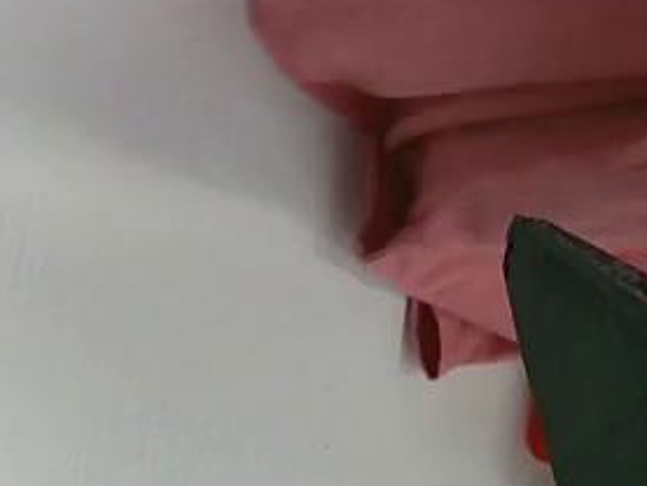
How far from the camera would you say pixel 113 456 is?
37.6 centimetres

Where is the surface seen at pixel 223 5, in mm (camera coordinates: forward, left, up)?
(388, 44, 102)

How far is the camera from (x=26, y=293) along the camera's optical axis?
338mm

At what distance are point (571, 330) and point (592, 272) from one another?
0.011 m

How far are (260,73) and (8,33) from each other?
0.411 ft

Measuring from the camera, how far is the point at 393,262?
1.520ft

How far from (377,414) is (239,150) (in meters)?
0.172

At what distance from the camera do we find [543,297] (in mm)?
138

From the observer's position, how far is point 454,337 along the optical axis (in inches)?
20.47

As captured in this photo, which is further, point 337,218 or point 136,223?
point 337,218

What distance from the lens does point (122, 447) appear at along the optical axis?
37.9 cm

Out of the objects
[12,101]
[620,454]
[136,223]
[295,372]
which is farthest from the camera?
[295,372]

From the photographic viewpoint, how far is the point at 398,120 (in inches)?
16.76

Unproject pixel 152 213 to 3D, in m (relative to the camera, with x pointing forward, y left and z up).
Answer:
(0.375, 0.070, 0.012)

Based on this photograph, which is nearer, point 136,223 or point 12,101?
point 12,101

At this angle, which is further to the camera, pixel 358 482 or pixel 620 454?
pixel 358 482

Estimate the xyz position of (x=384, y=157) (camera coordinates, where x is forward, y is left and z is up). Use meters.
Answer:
(0.451, -0.029, 0.042)

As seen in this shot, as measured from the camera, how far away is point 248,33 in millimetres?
402

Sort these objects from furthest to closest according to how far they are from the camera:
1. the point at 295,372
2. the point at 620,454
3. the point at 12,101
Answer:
the point at 295,372 → the point at 12,101 → the point at 620,454

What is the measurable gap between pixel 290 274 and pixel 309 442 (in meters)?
0.085

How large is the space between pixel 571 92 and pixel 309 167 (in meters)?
0.139

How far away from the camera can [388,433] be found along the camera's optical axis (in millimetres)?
507

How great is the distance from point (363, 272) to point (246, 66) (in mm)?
129
